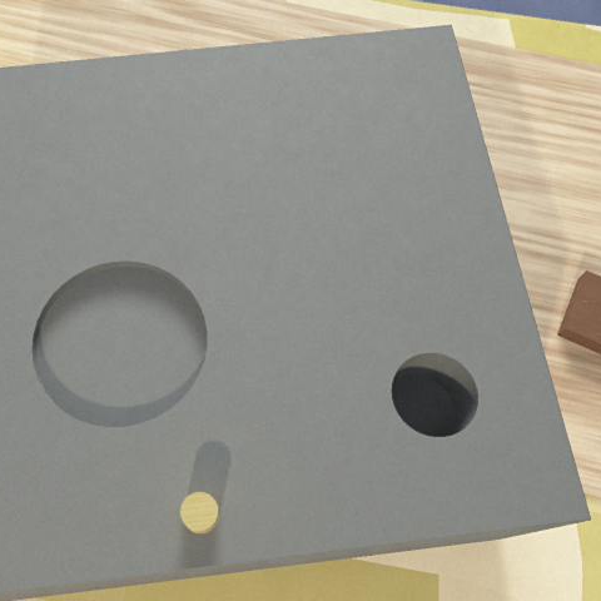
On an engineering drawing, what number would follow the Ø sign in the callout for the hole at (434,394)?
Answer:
~2.5 centimeters.
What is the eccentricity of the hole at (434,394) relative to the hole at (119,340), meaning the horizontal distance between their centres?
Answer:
~9.3 centimeters.
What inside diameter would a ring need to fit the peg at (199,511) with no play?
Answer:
~1.0 centimeters.
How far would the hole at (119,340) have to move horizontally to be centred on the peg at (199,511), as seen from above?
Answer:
~5.6 centimeters.
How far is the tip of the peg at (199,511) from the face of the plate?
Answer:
~1.0 centimeters.
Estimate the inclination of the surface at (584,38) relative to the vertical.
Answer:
~90 deg.
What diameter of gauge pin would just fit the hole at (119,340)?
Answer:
~5.2 centimeters.
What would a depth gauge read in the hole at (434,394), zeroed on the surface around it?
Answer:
~2.4 centimeters.
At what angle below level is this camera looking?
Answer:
~68 deg.
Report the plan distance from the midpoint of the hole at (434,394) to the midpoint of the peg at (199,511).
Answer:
~7.4 centimeters.
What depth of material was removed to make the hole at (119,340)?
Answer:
~0.4 centimeters.
